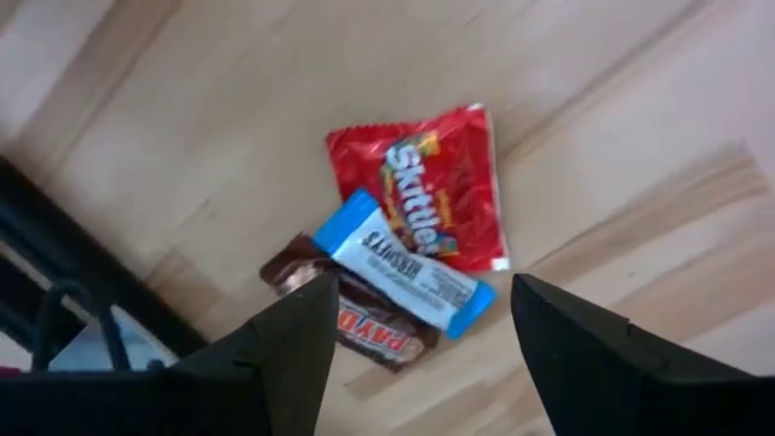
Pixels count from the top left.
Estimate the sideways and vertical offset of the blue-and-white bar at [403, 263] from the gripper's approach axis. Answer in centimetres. left by 0.4 cm, down by 2.4 cm
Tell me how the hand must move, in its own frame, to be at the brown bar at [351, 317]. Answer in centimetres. left by 2.9 cm, down by 5.3 cm, forward by 6.6 cm
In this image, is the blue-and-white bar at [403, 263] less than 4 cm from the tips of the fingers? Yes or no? no
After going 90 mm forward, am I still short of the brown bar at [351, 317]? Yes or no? no
